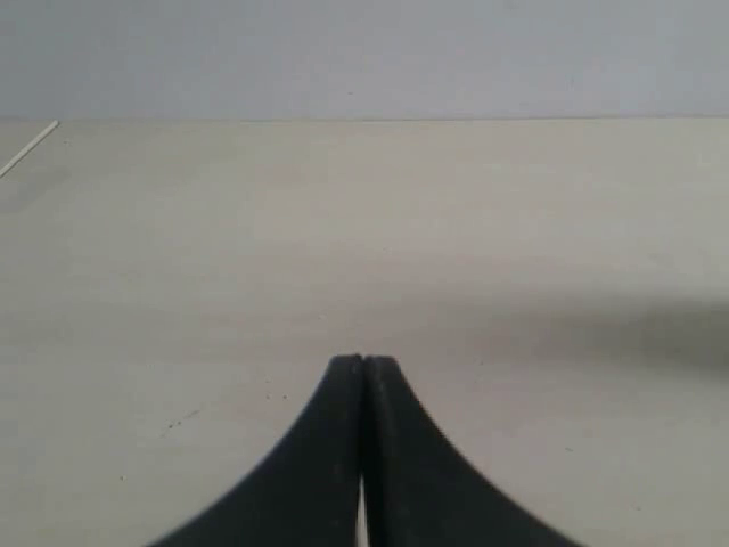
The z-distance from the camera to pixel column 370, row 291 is 0.412 metres.
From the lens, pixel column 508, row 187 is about 0.532 metres away.
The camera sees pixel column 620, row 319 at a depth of 0.384 metres.
